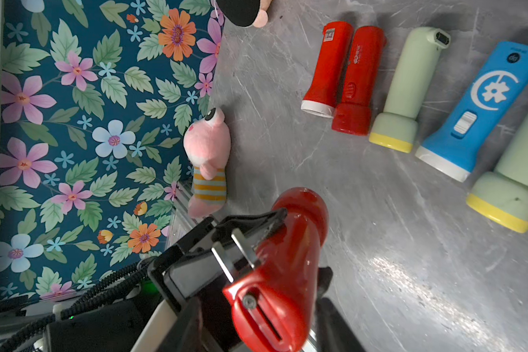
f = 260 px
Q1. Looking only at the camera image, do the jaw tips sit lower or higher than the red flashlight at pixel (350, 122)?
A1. Lower

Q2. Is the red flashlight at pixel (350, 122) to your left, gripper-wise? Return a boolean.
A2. False

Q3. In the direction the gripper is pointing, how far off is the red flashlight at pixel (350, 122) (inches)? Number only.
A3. 9.5

